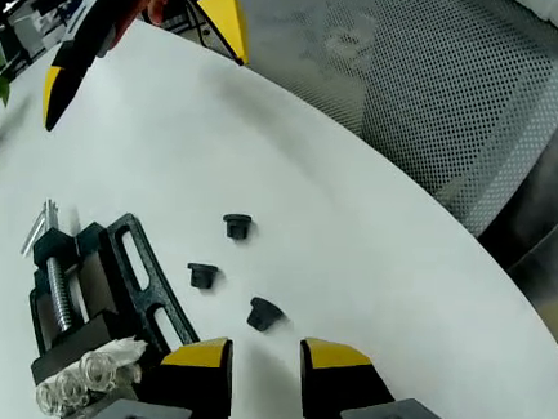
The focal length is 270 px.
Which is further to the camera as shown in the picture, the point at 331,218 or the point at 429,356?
the point at 331,218

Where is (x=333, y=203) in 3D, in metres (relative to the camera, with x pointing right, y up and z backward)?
(0.038, 0.005, -0.187)

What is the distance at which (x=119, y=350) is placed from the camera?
103 mm

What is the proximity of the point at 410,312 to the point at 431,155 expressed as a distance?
12.9 centimetres

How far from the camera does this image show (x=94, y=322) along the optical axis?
109 mm

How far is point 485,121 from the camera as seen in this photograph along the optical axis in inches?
5.81

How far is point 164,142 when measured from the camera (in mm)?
244

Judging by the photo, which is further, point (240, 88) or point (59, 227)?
point (240, 88)

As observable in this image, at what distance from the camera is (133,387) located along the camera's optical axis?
9.3cm

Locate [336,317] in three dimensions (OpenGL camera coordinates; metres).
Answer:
(0.034, -0.061, -0.145)

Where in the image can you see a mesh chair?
(458, 90)

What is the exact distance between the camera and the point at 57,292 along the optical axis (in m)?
0.129

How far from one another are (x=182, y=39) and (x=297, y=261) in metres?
0.467

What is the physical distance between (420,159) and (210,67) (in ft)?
0.915

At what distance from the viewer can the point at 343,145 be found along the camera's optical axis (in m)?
0.216

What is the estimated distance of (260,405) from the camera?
4.77 inches

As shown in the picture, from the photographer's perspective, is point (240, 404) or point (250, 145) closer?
point (240, 404)

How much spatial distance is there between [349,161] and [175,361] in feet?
0.591
